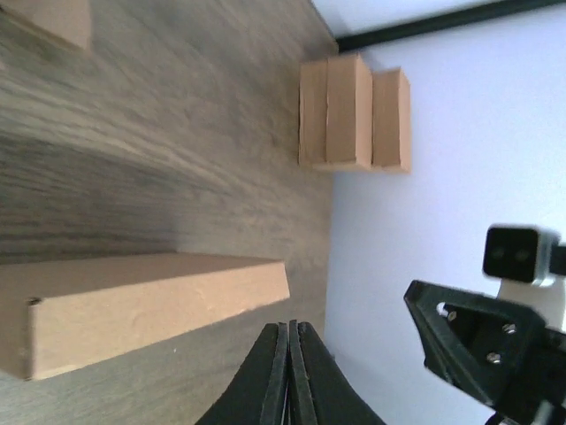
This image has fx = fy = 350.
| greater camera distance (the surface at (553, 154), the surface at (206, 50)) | surface at (553, 154) |
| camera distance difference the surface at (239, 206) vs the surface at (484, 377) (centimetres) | 26 |
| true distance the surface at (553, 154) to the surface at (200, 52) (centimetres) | 64 |
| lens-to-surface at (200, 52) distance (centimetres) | 40 |
